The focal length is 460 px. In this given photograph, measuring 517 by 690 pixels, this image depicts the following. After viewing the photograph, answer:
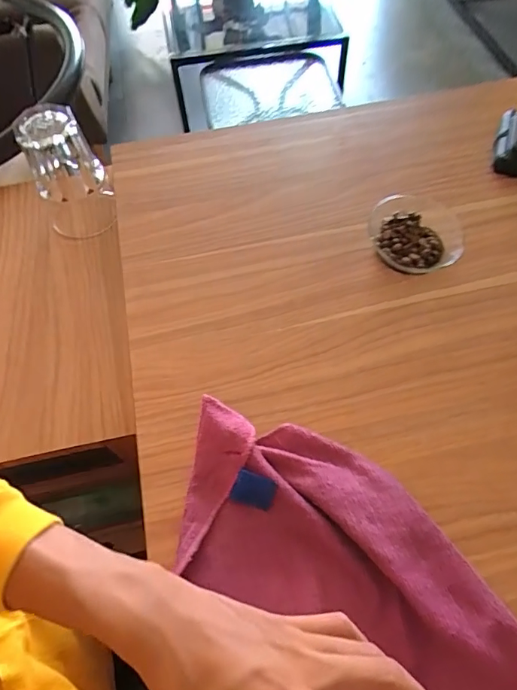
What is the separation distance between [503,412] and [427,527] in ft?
0.44

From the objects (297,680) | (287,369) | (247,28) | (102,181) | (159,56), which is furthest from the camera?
(159,56)

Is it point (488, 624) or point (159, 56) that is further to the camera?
point (159, 56)

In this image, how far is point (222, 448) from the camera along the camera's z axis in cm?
39.1

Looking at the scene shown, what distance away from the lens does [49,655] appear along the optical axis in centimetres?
37.1

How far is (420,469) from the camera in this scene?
1.288 feet

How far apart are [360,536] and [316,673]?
0.13 m

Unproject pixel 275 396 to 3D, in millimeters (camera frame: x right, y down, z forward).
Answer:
(16, 49, 431)

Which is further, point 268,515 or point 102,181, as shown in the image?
point 102,181

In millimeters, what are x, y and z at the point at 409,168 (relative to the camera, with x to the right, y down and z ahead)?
(188, -219, 571)

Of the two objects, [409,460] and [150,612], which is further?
[409,460]

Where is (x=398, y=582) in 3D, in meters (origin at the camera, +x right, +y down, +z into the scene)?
(0.103, 0.175, 0.333)

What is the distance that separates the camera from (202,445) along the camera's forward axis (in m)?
0.39

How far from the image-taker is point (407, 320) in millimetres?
464

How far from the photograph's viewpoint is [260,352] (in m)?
0.46

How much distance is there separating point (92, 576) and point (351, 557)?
191 millimetres

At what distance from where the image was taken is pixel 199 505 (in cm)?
37.9

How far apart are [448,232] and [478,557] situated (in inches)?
13.06

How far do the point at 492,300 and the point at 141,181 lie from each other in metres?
0.44

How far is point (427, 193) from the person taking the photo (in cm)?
54.8

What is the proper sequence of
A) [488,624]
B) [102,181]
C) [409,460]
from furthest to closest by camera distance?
[102,181] → [409,460] → [488,624]

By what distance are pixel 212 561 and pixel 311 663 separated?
0.14 m

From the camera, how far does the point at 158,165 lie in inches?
23.64
